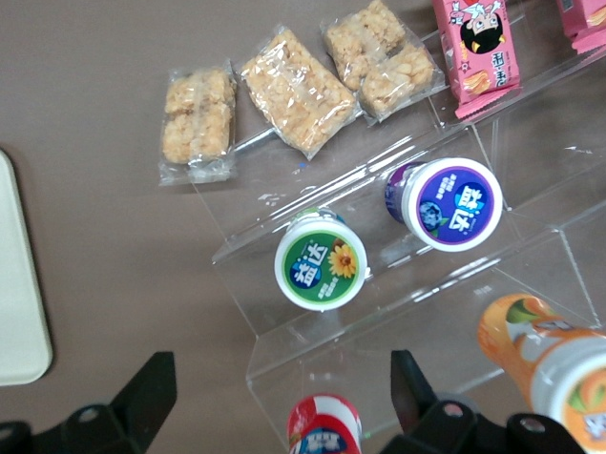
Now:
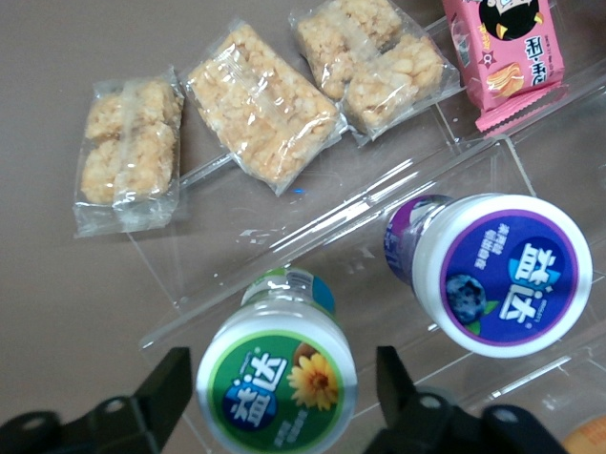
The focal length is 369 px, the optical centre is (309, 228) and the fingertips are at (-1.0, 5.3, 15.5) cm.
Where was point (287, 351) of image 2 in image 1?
[328, 242]
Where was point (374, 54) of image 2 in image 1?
[384, 59]
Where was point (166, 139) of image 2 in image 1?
[226, 115]
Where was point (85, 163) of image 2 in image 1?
[164, 131]
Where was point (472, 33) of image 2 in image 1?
[455, 47]
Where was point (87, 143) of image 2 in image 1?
[167, 116]
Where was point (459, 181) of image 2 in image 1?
[438, 153]
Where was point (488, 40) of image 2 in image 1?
[465, 53]
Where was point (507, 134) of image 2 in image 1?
[473, 121]
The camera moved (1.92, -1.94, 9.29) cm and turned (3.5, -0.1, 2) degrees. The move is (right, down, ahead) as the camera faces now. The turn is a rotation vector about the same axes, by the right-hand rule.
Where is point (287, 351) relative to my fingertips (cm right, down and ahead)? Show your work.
Match in image 1: (328, 242)
Lens distortion: small
Without the rotation = (328, 242) rotated by (-3.5, 0.1, -2) degrees = (330, 264)
Disparity in y = 264 - 351 = -87 px
Pixels from centre = 264 - 228 = 36 px
Depth = (focal length * move down - pixels from centre * move ahead) / disparity = (369 * (-1.94) - 36 * 9.29) / (-87) = (-715.86 - 334.44) / (-87) = -1050.3 / (-87) = 12.1 cm
Right of the camera = (x - centre x) * depth / focal length = (287 - 309) * 12.1 / 369 = -0.7 cm
Down from the camera = (y - centre y) * depth / focal length = (351 - 228) * 12.1 / 369 = 4.0 cm
From the fingertips = (right, down, depth) - fingertips = (-0.7, 4.0, 12.1) - (-1.0, 5.3, 15.5) = (0.3, -1.3, -3.4) cm
Between the fingers? maybe
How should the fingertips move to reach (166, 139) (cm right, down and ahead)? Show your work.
Match in image 1: (226, 115)
Lens distortion: small
Without the rotation = (226, 115) rotated by (-3.5, 0.1, -2) degrees = (225, 142)
Disparity in x = 225 - 166 = 59 px
Pixels from centre = 225 - 309 = -84 px
Depth = (focal length * move right - pixels from centre * move ahead) / disparity = (369 * 1.92 - (-84) * 9.29) / 59 = (708.48 - (-780.36)) / 59 = 1488.84 / 59 = 25.2 cm
Right of the camera = (x - centre x) * depth / focal length = (166 - 309) * 25.2 / 369 = -9.8 cm
Down from the camera = (y - centre y) * depth / focal length = (139 - 228) * 25.2 / 369 = -6.1 cm
From the fingertips = (right, down, depth) - fingertips = (-9.8, -6.1, 25.2) - (-1.0, 5.3, 15.5) = (-8.8, -11.4, 9.7) cm
Between the fingers? no
